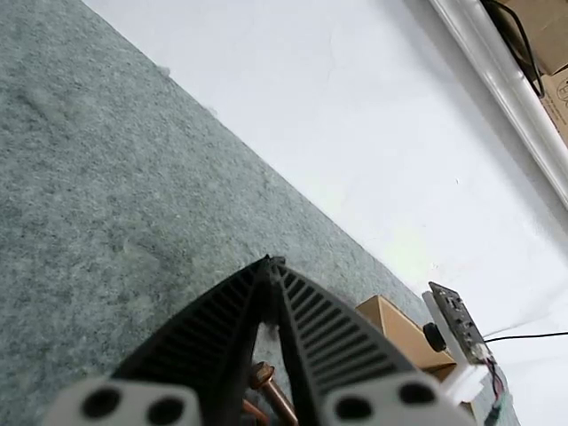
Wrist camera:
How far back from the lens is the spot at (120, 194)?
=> 273 millimetres.
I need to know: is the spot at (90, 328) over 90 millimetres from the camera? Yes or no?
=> Yes.
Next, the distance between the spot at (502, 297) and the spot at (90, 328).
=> 606 millimetres.
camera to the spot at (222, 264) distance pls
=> 309 millimetres.
